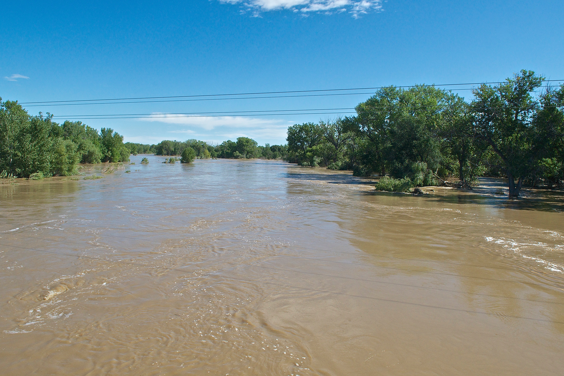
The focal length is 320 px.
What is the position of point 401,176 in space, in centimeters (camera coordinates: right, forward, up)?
(995, 2648, 98)

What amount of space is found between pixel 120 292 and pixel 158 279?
74cm

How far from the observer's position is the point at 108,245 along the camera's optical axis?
8.30m

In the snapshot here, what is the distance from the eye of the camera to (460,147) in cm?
2380

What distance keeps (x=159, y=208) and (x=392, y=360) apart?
1229cm

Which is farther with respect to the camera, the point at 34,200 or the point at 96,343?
the point at 34,200

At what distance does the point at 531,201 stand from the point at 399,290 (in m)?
17.3

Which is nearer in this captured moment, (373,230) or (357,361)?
(357,361)

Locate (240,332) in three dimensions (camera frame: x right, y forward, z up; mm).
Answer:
(-578, 4422, -2002)

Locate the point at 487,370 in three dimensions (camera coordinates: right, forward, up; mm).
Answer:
(2409, 3744, -2142)

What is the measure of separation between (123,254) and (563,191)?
28.9m

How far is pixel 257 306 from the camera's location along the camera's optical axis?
17.1 ft

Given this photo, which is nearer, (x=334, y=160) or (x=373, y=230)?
(x=373, y=230)

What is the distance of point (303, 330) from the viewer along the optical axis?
4512 millimetres

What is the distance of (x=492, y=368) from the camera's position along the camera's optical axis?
12.4 feet

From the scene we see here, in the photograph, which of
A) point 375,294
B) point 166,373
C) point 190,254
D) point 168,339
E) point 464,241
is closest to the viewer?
point 166,373

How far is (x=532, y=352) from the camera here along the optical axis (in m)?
4.11

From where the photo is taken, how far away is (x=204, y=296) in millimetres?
5508

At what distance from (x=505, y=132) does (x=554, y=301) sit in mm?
16428

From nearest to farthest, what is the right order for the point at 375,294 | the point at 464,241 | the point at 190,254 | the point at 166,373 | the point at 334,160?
the point at 166,373 → the point at 375,294 → the point at 190,254 → the point at 464,241 → the point at 334,160

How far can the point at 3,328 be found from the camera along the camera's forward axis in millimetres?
4395

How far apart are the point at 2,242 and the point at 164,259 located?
16.3ft

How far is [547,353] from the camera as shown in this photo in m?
4.08
